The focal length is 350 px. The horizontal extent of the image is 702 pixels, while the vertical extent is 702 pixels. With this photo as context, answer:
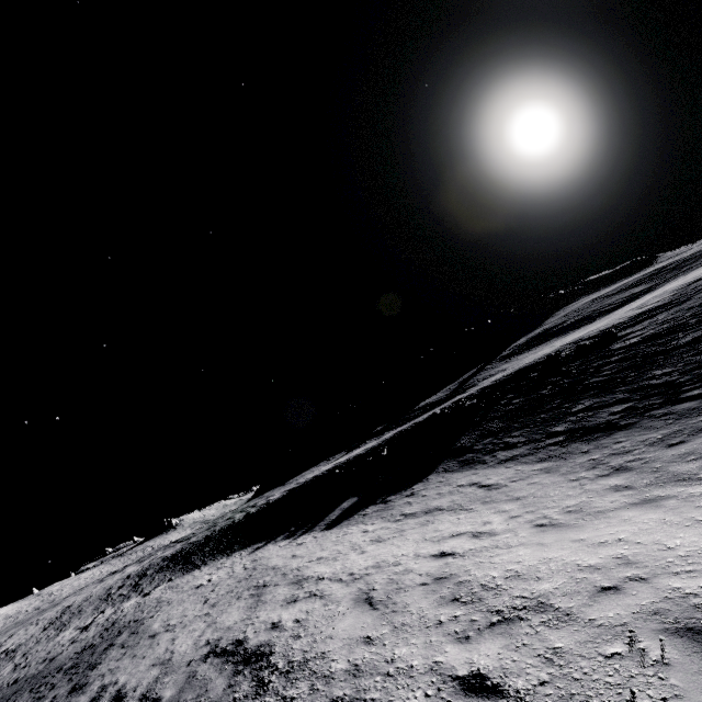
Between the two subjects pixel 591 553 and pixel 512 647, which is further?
pixel 591 553

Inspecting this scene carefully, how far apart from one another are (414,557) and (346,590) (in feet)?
5.81

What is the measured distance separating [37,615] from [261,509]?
1062 inches

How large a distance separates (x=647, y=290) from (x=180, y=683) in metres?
48.5

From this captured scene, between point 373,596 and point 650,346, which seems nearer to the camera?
point 373,596

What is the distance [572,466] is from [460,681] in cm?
786

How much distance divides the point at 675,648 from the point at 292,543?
1603 centimetres

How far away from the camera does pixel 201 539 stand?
89.5 ft

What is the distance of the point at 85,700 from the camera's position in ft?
30.3

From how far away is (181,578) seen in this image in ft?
67.8

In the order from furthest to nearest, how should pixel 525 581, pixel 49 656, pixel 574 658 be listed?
pixel 49 656, pixel 525 581, pixel 574 658

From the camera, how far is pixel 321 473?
89.4 feet

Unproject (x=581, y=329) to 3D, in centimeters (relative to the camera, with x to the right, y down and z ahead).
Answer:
(2218, -205, 3372)

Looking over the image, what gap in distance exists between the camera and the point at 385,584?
7660 millimetres

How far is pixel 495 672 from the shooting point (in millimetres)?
3951

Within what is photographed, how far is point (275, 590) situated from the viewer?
10.6 m

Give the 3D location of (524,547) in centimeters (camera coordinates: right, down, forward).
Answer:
(327, 370, 660)

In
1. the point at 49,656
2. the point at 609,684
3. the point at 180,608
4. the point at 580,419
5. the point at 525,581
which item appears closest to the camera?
the point at 609,684

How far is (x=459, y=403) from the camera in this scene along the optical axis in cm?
2391

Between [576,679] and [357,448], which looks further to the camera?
[357,448]

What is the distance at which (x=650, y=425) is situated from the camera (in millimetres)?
9859

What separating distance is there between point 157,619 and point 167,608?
1208mm

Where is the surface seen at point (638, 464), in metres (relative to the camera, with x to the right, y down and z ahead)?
(6.72, 2.65, 8.20)
